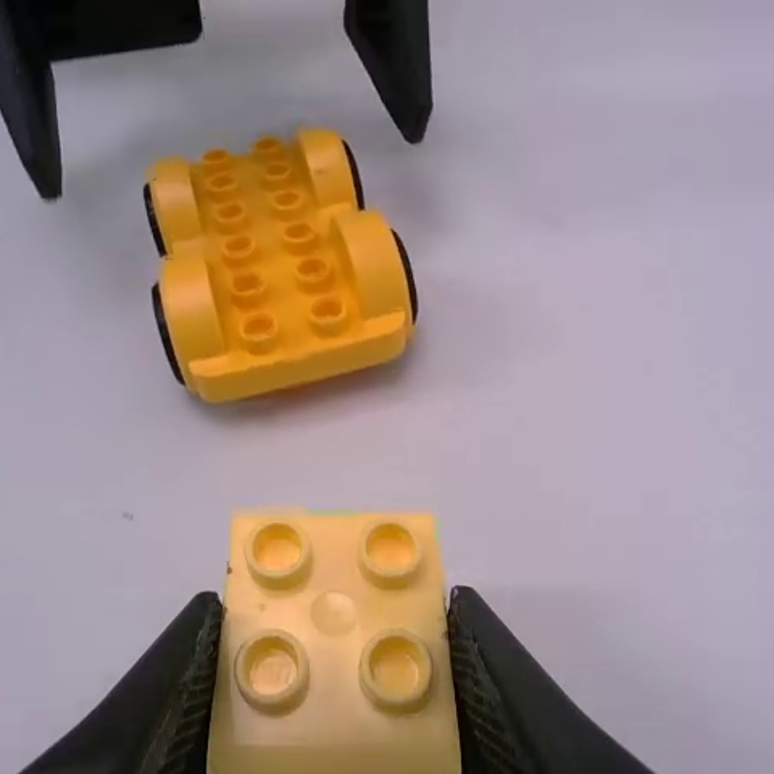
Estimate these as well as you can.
If a printed copy of the photo were rotated by 180 degrees once, where would the black wheel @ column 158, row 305 be, right or left?
Right.
If a reach ended at the paler yellow block @ column 334, row 668 instead of the black wheel, which way must the arm go to fix it, left or right?
Left.
Which of the paler yellow block @ column 334, row 668 or the black wheel would a ball rolled straight from the camera at constant speed take longer to hit, if aimed at each in turn?
The black wheel.
If the photo is revealed on screen with an upward wipe, which of the paler yellow block @ column 334, row 668 or the black wheel shows up first?
The paler yellow block.
